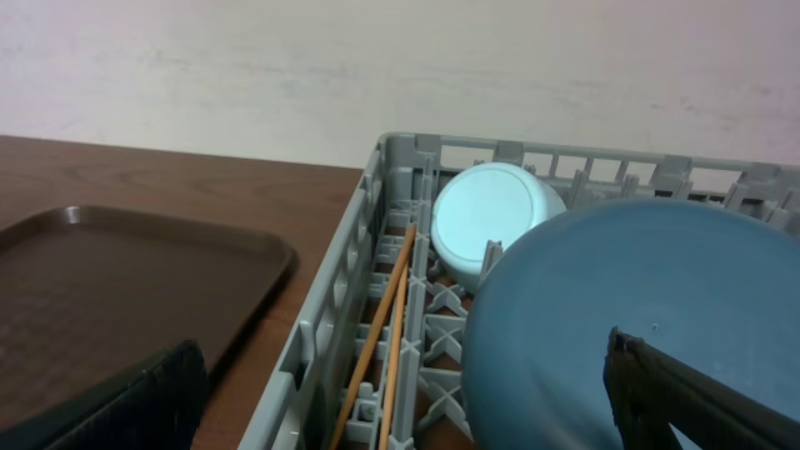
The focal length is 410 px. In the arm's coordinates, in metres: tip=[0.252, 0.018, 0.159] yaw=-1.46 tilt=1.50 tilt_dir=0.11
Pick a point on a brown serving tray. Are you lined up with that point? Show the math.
Brown serving tray: pixel (126, 281)
Going straight down, the gripper lands: below the picture
Error right in the picture ≈ -0.245 m
Error up in the picture ≈ 0.231 m
Picture right, in the arm's axes = (cos(yaw), sin(yaw)) = (cos(-1.46), sin(-1.46)) = (0.111, -0.994)
Picture up, in the arm's axes = (-sin(yaw), cos(yaw)) = (0.994, 0.111)
Move = error right * picture right + error up * picture up = -0.245 * (0.111, -0.994) + 0.231 * (0.994, 0.111) = (0.202, 0.269) m
Goal = tip + move = (0.252, 0.018) + (0.202, 0.269) = (0.454, 0.287) m
Distance to move = sqrt(0.202^2 + 0.269^2) = 0.336 m
Lined up (within 0.02 m)? 0.336 >= 0.02, so no
